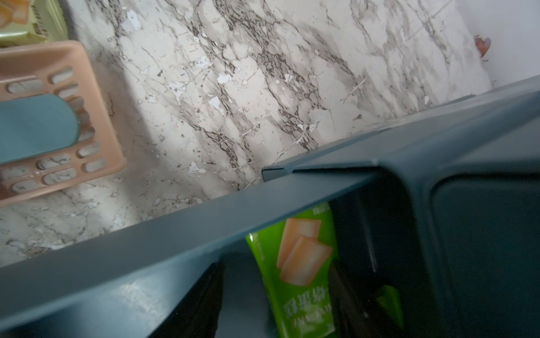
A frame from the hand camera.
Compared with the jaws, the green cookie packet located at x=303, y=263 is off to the right.
